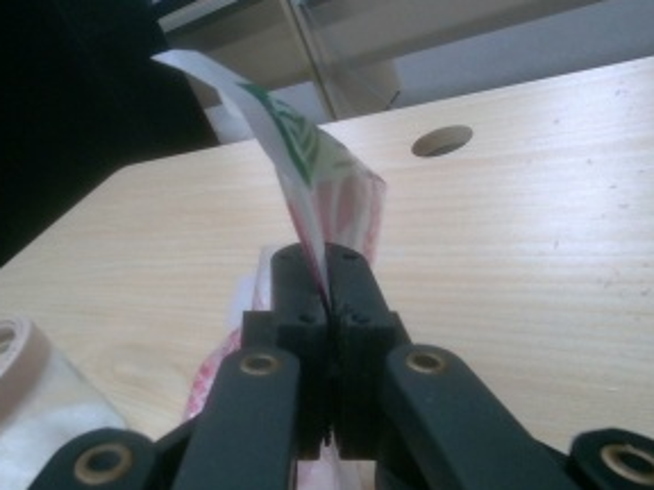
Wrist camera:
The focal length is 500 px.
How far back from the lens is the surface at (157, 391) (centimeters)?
30.2

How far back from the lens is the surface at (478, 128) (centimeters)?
42.4

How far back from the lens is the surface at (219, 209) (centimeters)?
48.8

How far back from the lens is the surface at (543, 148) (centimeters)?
36.4

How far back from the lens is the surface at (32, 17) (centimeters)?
106.9

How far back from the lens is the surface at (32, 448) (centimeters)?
22.0

